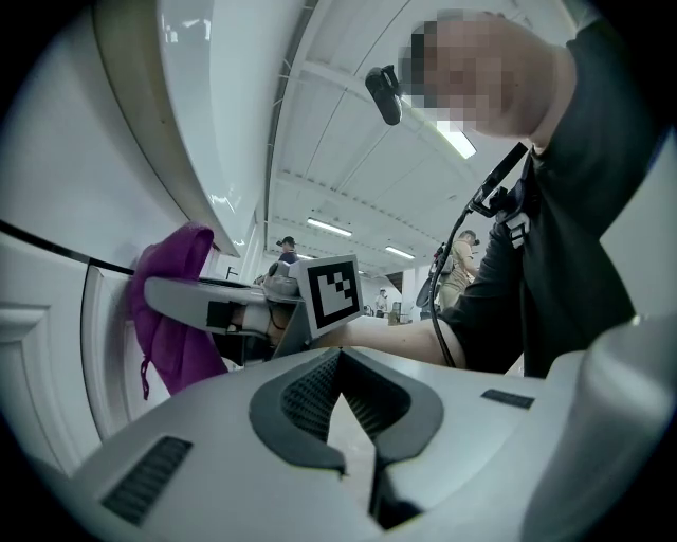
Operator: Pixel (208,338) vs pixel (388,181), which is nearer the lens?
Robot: pixel (208,338)
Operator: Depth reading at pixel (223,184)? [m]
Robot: 0.17
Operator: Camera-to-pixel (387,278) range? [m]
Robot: 5.85
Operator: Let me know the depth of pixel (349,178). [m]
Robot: 2.77
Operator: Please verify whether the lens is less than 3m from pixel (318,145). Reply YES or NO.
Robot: YES
